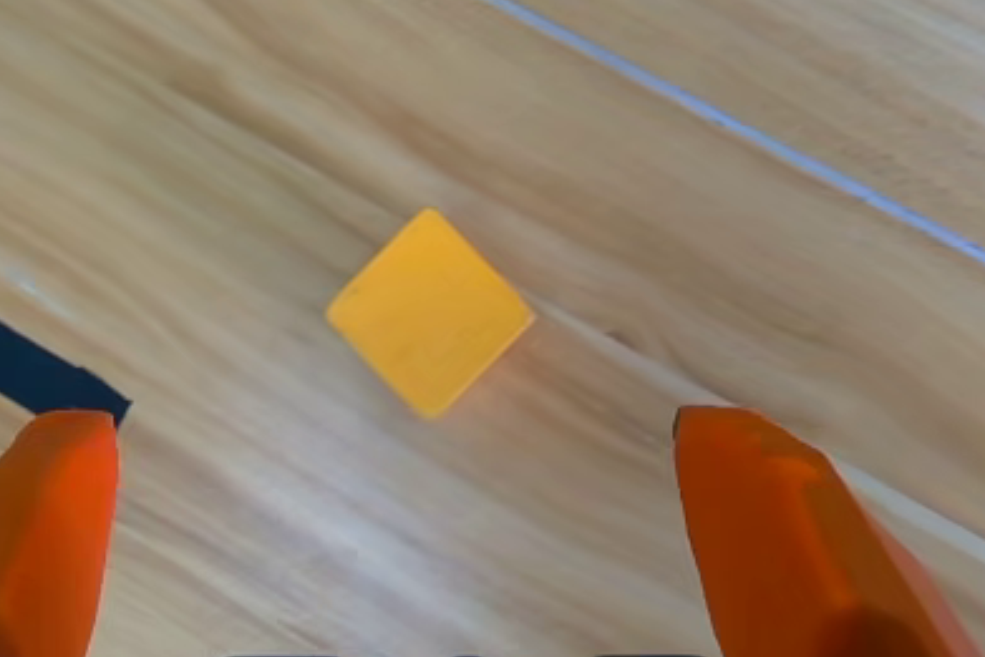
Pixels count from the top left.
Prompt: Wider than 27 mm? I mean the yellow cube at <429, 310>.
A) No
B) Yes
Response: B

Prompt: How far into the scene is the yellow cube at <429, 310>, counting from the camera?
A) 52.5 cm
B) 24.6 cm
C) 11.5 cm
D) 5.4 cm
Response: B

